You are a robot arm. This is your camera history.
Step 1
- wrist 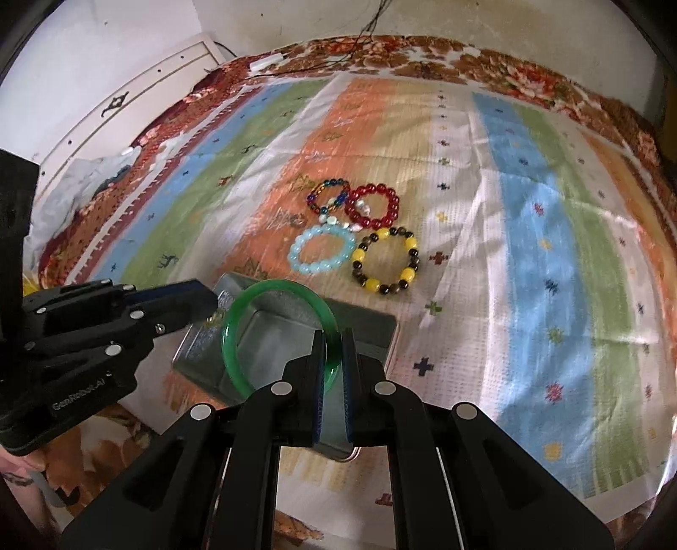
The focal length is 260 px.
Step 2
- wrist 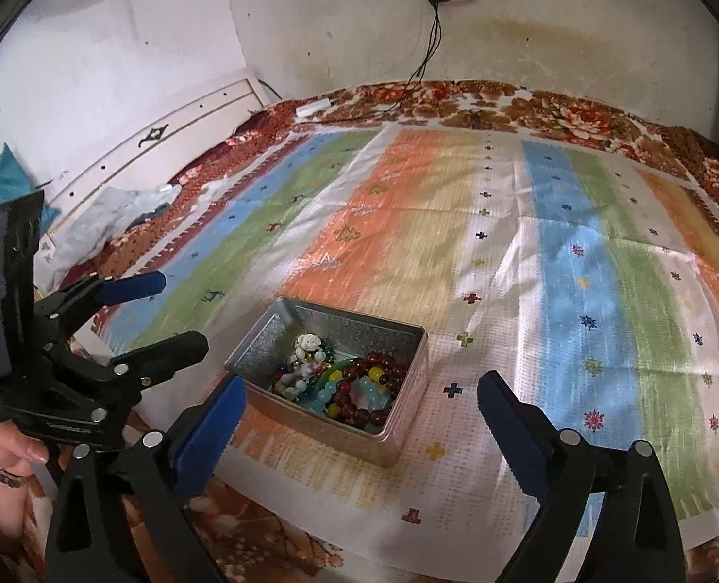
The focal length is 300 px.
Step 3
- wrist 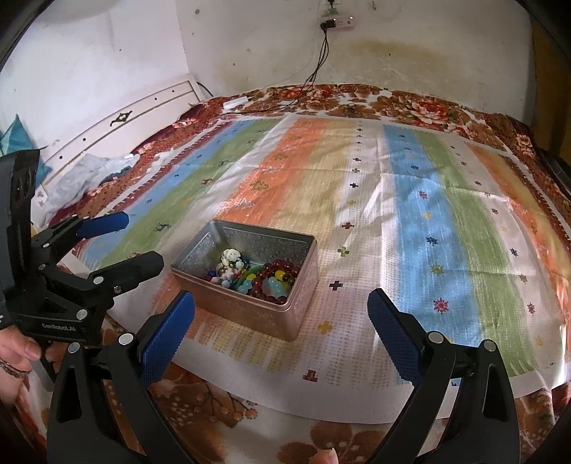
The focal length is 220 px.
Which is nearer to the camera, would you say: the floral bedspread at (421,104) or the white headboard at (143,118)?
floral bedspread

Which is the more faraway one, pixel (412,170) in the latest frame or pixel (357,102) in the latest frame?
pixel (357,102) in the latest frame

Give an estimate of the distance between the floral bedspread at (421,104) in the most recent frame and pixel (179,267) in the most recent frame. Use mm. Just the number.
1076

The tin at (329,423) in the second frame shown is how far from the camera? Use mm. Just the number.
172

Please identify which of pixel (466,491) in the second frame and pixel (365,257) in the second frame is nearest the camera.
pixel (466,491) in the second frame

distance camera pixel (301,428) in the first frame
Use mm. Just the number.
64

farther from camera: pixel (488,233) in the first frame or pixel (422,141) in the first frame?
pixel (422,141) in the first frame

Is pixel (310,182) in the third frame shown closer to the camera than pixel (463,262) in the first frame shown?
nope

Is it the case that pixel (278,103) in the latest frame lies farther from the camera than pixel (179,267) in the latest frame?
yep

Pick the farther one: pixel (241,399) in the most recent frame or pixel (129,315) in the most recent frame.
pixel (129,315) in the most recent frame

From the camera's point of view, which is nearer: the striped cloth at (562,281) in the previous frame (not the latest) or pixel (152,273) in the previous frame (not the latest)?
pixel (152,273) in the previous frame (not the latest)

